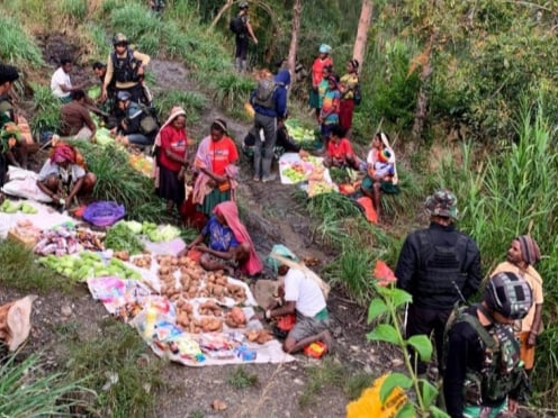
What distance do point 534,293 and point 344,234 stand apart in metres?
3.23

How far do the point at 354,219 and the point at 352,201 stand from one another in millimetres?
365

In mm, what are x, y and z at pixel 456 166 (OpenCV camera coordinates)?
(2011, -479, 8333)

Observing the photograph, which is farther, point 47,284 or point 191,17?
point 191,17

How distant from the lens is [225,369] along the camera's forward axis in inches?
206

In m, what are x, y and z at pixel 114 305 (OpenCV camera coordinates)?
(-1.29, 0.76, 5.67)

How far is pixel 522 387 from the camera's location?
156 inches

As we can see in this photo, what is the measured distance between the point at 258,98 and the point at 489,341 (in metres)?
6.04

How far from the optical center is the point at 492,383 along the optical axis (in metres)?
3.50

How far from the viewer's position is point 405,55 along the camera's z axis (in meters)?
12.1

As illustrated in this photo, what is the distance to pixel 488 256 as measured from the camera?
6573 millimetres

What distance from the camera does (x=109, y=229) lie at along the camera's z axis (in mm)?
7048

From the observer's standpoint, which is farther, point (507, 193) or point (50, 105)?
point (50, 105)

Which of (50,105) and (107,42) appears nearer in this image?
(50,105)

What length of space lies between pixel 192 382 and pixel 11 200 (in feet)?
10.8

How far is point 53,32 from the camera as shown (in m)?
12.2

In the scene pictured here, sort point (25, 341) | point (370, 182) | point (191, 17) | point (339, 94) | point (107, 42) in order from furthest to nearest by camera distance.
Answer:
point (191, 17), point (107, 42), point (339, 94), point (370, 182), point (25, 341)

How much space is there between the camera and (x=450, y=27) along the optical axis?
28.5ft

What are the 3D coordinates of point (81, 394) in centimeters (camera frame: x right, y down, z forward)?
(-118, 111, 431)

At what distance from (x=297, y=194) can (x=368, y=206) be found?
0.90 meters

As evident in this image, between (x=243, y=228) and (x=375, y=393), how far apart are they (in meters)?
4.67

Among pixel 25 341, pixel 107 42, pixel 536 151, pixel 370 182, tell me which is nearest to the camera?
pixel 25 341

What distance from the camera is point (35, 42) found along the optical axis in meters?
11.3
